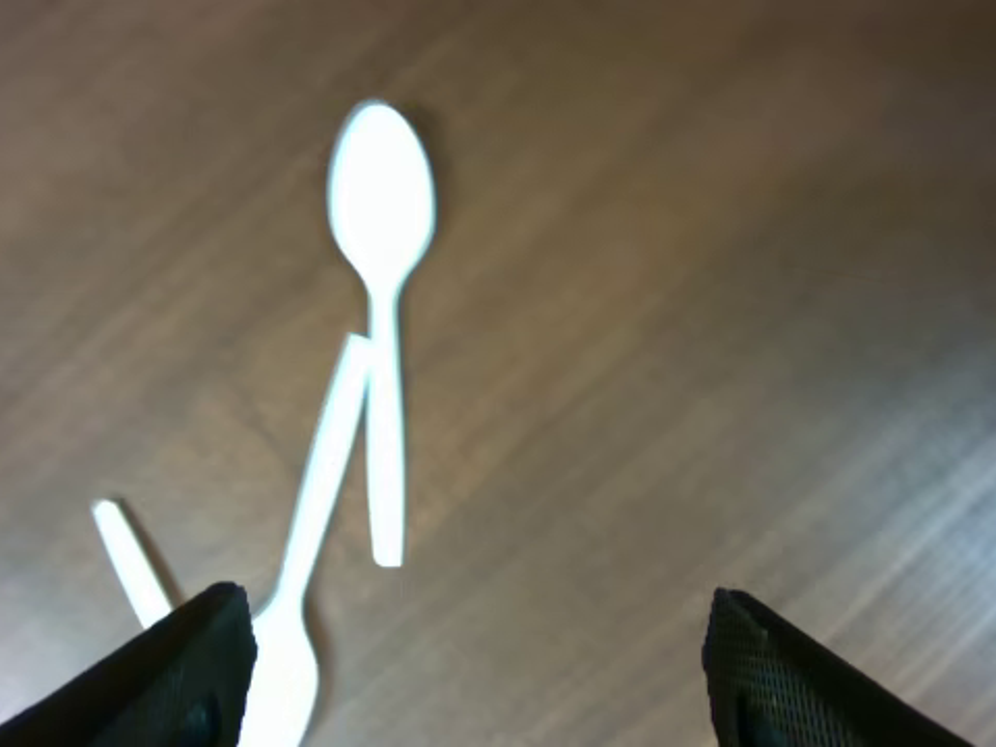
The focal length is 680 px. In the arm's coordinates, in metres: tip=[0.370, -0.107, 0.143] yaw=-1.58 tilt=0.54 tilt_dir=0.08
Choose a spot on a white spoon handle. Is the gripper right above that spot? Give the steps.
White spoon handle: pixel (339, 424)
Spot straight below the gripper: (502, 513)
Gap right in the picture ≈ -0.061 m
Gap up in the picture ≈ 0.032 m
Picture right, in the arm's axes = (cos(yaw), sin(yaw)) = (cos(-1.58), sin(-1.58)) = (-0.009, -1.000)
Picture up, in the arm's axes = (-sin(yaw), cos(yaw)) = (1.000, -0.009)
Move = gap right * picture right + gap up * picture up = -0.061 * (-0.009, -1.000) + 0.032 * (1.000, -0.009) = (0.033, 0.061) m
New position = tip + move = (0.370, -0.107) + (0.033, 0.061) = (0.403, -0.046) m
Length of the move = sqrt(0.033^2 + 0.061^2) = 0.069 m
Lined up (within 0.02 m)? 0.069 >= 0.02, so no
